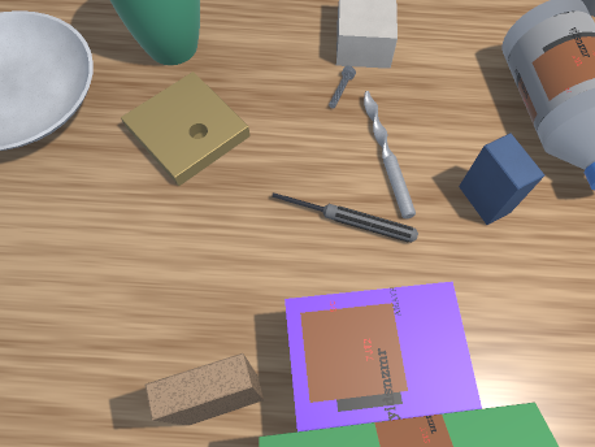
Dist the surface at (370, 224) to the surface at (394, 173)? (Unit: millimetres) ~48 mm
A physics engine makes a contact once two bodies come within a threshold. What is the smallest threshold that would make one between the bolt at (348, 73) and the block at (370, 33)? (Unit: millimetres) ~8 mm
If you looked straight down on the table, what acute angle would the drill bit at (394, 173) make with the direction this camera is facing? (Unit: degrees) ~12 deg
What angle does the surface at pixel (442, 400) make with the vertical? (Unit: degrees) ~90 deg
